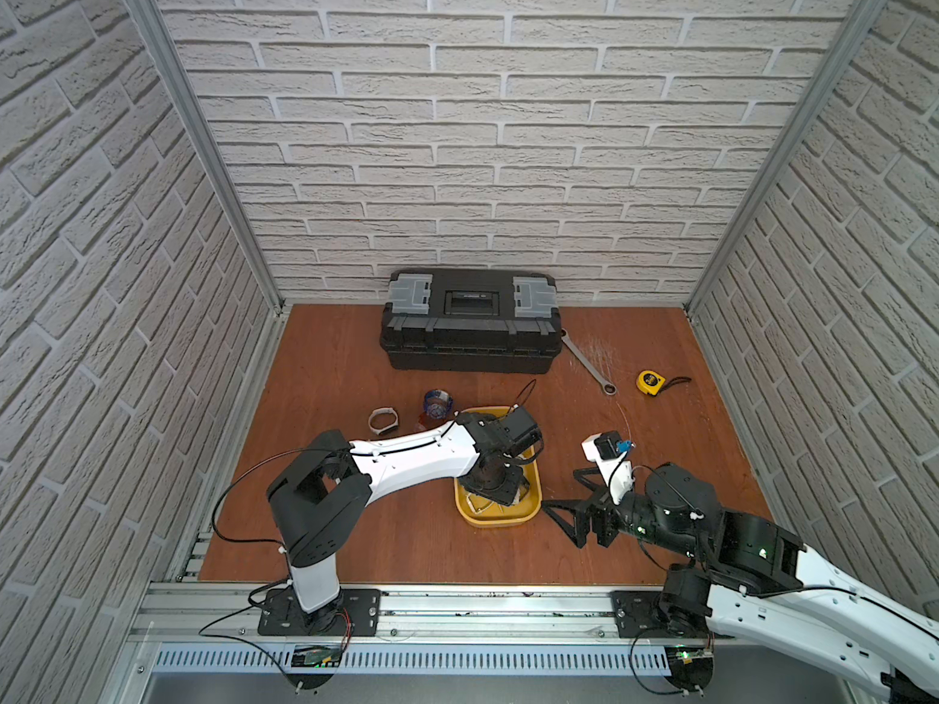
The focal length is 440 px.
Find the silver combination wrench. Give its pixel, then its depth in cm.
(609, 388), 105.4 cm
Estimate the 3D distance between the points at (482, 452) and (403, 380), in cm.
51.2
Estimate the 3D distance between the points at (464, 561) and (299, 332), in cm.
71.7
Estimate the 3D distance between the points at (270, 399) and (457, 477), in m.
0.629
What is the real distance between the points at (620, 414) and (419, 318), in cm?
51.4
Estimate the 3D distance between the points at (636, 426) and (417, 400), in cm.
50.6
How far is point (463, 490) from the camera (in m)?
0.769
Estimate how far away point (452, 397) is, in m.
1.023
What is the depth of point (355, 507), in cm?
44.8
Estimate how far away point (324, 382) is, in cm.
106.1
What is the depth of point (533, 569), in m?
0.808
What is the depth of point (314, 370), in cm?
108.3
